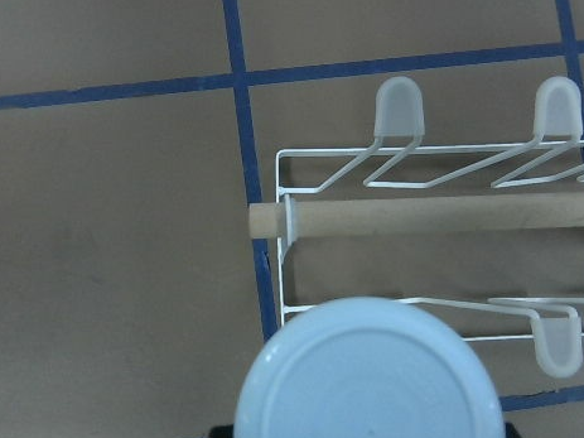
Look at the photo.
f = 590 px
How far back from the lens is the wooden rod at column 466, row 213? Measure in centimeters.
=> 22.0
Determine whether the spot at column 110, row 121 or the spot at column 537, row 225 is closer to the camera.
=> spot at column 537, row 225
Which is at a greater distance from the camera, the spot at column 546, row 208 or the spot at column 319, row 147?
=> spot at column 319, row 147
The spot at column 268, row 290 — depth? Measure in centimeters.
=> 38.8
